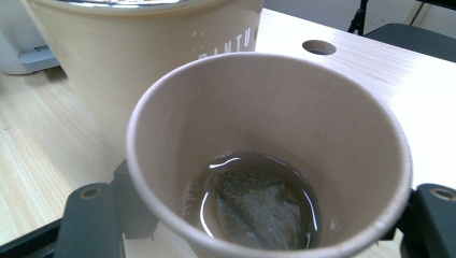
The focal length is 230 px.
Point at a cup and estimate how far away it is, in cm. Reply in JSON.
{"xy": [264, 103], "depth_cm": 11.8}
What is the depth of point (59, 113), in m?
0.240
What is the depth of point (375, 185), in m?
0.071
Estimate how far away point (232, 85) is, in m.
0.107
